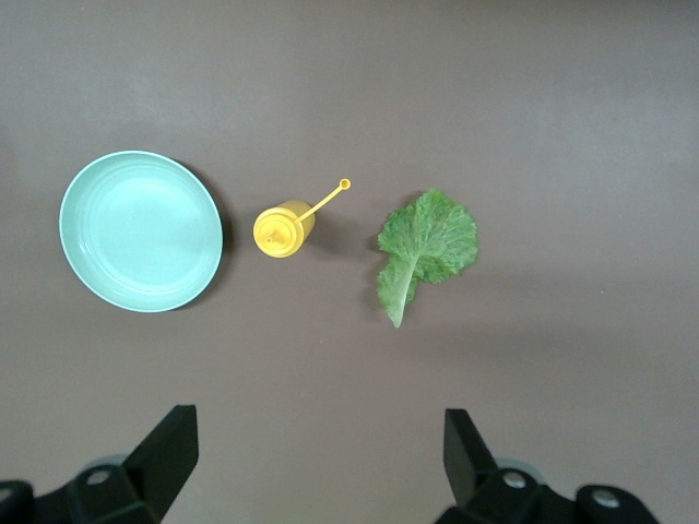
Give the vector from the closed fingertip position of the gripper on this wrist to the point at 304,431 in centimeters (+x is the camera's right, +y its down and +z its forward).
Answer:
(-5.8, 17.9, 43.5)

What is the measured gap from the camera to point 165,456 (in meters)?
0.12

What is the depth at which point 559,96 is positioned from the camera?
1.663 ft

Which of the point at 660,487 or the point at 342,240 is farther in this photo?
the point at 660,487

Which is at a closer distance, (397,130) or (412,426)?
(397,130)

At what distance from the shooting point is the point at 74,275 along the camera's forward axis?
550mm

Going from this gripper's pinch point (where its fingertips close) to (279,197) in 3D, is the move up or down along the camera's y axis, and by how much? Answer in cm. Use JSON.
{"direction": "up", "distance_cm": 14.3}

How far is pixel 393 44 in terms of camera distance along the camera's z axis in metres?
0.49

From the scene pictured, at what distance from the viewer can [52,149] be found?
20.35 inches

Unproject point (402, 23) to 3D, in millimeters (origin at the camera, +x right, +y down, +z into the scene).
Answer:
(58, -280, 489)

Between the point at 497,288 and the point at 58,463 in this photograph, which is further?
the point at 58,463

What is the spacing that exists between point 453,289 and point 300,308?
20.3 cm

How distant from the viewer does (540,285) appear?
21.89 inches

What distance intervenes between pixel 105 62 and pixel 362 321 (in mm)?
445

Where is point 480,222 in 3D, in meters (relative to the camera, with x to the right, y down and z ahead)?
(0.163, -0.053, 0.539)

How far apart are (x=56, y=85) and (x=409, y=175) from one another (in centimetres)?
43.8

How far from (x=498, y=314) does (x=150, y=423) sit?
508 millimetres

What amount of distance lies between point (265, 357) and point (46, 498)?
477mm

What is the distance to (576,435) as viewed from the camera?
60.2 cm

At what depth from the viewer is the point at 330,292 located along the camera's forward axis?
556 millimetres

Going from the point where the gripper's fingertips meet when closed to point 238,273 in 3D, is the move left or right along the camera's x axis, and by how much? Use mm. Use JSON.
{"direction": "left", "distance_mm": 137}

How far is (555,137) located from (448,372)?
1.097 ft

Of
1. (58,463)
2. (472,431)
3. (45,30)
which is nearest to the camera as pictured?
(472,431)

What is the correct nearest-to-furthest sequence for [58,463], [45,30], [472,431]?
1. [472,431]
2. [45,30]
3. [58,463]

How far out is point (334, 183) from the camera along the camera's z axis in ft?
1.73

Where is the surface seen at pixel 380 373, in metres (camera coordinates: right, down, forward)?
(0.039, 0.151, 0.581)

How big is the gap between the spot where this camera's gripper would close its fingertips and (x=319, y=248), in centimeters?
39.0
